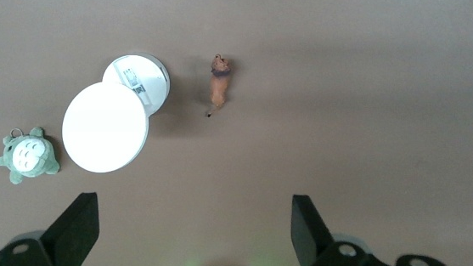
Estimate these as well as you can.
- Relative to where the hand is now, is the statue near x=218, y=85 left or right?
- Going by the photo, right.
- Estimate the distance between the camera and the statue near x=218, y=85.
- 56.3 cm or so.
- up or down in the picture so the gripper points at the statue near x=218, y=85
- Up, in its own frame.
